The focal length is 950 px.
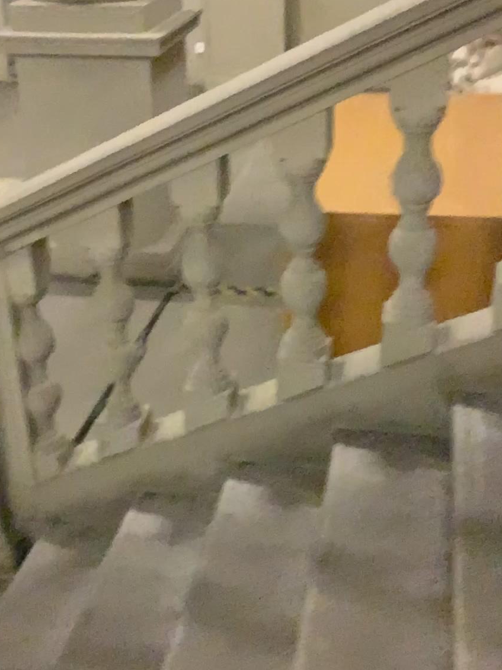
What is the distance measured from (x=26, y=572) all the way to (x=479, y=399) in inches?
53.5

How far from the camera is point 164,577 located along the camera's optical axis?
246 cm

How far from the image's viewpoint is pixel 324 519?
94.9 inches

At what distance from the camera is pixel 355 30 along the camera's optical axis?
209 centimetres

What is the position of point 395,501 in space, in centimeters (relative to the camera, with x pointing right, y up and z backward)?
(35, -40, -229)

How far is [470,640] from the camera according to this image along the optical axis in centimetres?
168

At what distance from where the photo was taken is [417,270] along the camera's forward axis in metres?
2.40

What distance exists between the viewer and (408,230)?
2.33 meters

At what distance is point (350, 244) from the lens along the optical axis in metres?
2.56

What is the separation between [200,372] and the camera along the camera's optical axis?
8.86ft

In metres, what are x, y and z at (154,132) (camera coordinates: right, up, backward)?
(-0.23, 0.49, -2.29)

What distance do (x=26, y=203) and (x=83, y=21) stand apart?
2564 mm

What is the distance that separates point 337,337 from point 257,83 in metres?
0.72

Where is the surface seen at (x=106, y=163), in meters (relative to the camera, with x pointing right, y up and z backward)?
(-0.36, 0.43, -2.34)

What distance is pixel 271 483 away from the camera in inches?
103

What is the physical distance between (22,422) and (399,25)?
160 centimetres

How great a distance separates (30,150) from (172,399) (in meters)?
2.52
